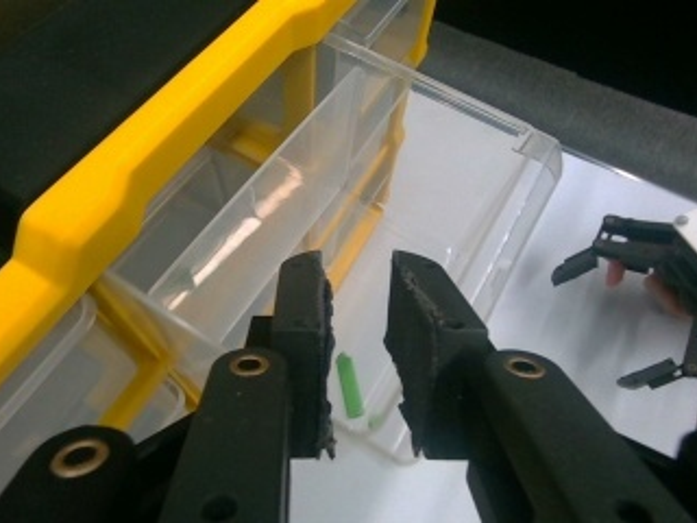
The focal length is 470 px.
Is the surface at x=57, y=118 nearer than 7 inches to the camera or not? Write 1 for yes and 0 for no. 1
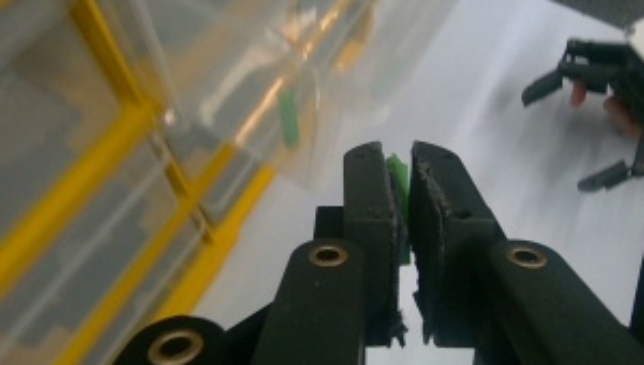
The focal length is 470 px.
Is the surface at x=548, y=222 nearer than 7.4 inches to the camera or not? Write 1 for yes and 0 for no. 0
